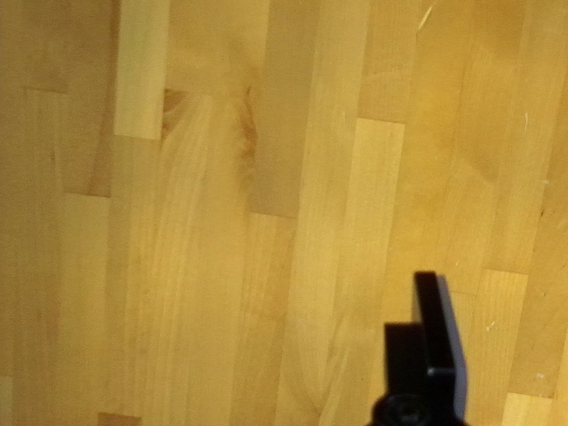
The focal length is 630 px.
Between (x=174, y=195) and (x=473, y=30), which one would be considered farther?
(x=174, y=195)

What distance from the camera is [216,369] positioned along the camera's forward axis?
1.313ft

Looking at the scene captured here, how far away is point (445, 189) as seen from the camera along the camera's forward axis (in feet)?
1.18

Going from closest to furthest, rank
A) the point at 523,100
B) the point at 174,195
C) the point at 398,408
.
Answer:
1. the point at 398,408
2. the point at 523,100
3. the point at 174,195

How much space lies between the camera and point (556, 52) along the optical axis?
0.34m

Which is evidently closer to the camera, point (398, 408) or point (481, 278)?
point (398, 408)

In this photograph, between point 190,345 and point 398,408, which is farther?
point 190,345

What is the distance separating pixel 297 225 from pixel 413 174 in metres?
0.07

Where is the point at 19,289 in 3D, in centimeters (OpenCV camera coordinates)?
(-16.4, 4.9, 41.8)

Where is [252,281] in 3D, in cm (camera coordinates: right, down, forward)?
(-1.8, 4.2, 38.9)

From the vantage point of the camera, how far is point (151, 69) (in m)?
0.39

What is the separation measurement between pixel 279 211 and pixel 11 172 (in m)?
0.17

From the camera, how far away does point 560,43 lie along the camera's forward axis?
0.34 m

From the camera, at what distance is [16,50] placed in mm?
399

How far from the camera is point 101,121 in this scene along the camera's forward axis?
0.40 meters

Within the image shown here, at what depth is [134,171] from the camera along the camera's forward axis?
1.295 feet

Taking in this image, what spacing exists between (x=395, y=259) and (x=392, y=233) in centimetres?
1.6

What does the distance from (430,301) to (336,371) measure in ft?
0.89

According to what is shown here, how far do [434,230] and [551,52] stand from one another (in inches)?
4.66

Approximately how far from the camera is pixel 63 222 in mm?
407

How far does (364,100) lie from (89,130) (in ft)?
0.54

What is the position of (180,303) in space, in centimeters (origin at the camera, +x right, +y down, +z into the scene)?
(-6.3, 5.7, 39.9)

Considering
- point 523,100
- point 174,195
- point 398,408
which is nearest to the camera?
point 398,408
